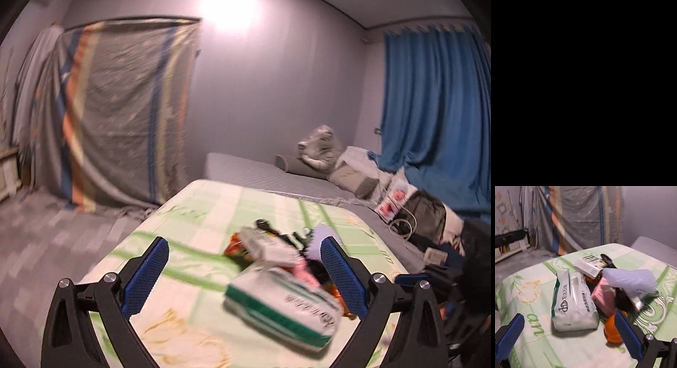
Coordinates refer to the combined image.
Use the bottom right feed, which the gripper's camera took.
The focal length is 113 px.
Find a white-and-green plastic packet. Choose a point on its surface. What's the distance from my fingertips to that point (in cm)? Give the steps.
Where the fingertips would meet: pixel (570, 313), depth ≈ 12.9 cm
White-and-green plastic packet: pixel (575, 302), depth ≈ 21.4 cm
Ahead = object depth - fingertip depth = 21.4 - 12.9 = 8.5 cm
Right of the fingertips ≈ 1.0 cm
Down from the fingertips ≈ 0.3 cm
Total distance = √(ahead² + right² + down²) = √(8.5² + 1.0² + 0.3²) = 8.6 cm
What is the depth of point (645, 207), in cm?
113.7
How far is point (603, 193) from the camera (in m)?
1.035
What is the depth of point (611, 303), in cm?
24.3
